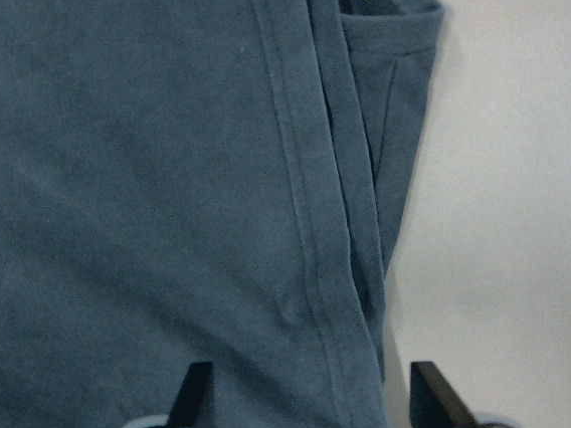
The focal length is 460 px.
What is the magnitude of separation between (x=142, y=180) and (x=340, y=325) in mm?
105

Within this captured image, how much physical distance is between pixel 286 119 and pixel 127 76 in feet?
0.23

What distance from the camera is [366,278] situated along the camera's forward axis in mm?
201

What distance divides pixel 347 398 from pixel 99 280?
4.62 inches

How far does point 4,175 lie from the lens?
20.2cm

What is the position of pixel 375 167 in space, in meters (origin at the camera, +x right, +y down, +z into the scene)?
(0.040, -0.021, 0.206)

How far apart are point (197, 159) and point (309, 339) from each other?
0.09 metres

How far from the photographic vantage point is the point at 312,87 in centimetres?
19.4

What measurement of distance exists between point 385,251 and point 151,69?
0.13 m

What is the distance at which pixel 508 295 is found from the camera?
8.38 inches

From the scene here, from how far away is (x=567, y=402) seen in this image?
0.695 ft

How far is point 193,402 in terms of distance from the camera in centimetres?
11.8

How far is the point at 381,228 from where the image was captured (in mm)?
207

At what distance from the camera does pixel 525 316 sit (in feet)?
0.70

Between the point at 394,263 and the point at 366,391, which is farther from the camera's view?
the point at 394,263

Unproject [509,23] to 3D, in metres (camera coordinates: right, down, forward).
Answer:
(0.102, -0.087, 0.214)

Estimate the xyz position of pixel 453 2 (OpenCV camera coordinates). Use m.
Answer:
(0.078, -0.098, 0.216)

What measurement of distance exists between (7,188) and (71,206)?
0.03m

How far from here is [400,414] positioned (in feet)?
0.72
